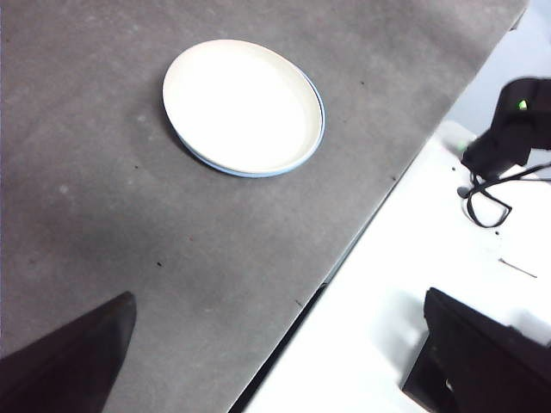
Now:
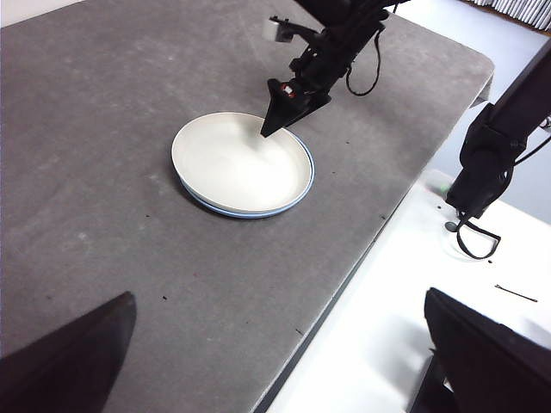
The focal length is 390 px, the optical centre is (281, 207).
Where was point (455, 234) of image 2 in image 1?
[465, 200]
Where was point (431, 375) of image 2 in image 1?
[426, 354]
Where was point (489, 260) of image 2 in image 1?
[496, 231]
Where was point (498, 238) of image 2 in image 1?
[509, 208]
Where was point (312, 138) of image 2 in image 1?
[323, 76]
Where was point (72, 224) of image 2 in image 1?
[51, 175]
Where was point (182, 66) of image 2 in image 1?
out of view
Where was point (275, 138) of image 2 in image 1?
[283, 76]
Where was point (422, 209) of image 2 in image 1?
[435, 170]
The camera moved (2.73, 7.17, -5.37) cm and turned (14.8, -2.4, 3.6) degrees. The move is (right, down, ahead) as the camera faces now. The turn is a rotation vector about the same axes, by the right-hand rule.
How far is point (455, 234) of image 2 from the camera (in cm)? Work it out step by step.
Match in image 1: (465, 200)
Lens distortion: small
With the camera's turn undone = (465, 200) rotated by (-14.8, 2.4, -3.6) degrees = (493, 291)
Shift in y = 291 - 234 = 57 px
Pixels from centre = 291 - 207 = 84 px
Depth = (focal length × move down - pixels from centre × move ahead) / shift = (390 × 7.17 - 84 × (-5.37)) / 57 = (2796.3 - (-451.08)) / 57 = 3247.38 / 57 = 57.0 cm
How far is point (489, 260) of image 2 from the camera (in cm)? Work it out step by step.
Match in image 1: (496, 231)
Lens distortion: small
With the camera's turn undone = (496, 231) rotated by (-14.8, 2.4, -3.6) degrees = (533, 323)
Shift in y = 323 - 260 = 63 px
Pixels from centre = 323 - 207 = 116 px
Depth = (focal length × move down - pixels from centre × move ahead) / shift = (390 × 7.17 - 116 × (-5.37)) / 63 = (2796.3 - (-622.92)) / 63 = 3419.22 / 63 = 54.3 cm
